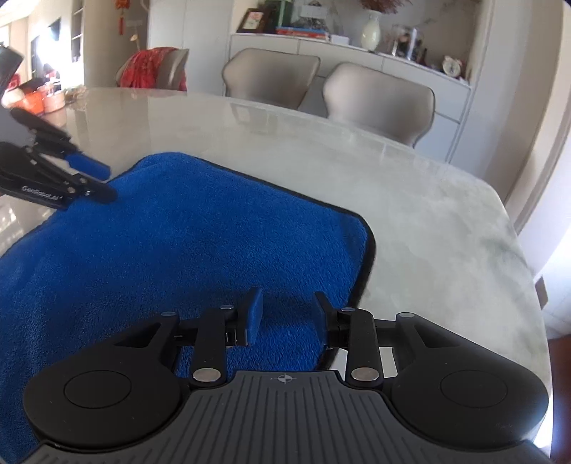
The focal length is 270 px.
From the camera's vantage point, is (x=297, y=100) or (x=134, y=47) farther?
(x=134, y=47)

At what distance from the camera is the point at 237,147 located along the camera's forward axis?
0.364m

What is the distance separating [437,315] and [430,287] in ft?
0.099

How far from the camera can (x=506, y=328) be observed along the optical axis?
0.172 metres

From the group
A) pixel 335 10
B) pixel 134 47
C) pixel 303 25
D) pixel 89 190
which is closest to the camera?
pixel 89 190

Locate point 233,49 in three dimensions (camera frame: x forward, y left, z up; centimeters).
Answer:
(121.4, 29.7, 104.2)

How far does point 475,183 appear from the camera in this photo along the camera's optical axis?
425 mm

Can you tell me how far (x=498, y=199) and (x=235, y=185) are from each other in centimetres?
47.4

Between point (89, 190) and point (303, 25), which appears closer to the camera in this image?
point (89, 190)

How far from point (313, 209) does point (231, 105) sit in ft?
1.404

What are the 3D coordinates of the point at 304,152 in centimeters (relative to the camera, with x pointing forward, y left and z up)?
(37.7, -2.7, 12.2)

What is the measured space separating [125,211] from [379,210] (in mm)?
264

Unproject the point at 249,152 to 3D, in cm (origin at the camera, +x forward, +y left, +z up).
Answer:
(35.5, 5.1, 11.5)

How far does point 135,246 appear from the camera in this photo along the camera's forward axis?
18.6 centimetres

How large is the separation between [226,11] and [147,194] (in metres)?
1.480

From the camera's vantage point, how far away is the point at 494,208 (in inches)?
13.97

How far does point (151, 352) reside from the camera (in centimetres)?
6.2

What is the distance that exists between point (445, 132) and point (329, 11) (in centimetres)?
99.9

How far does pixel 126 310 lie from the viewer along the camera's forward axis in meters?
0.142

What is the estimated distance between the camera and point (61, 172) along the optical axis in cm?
15.7

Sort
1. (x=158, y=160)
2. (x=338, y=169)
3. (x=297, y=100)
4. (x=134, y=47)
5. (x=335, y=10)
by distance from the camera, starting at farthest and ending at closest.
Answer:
(x=134, y=47) → (x=335, y=10) → (x=297, y=100) → (x=338, y=169) → (x=158, y=160)

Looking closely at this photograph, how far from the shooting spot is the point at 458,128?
0.972 metres

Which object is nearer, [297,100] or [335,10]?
[297,100]
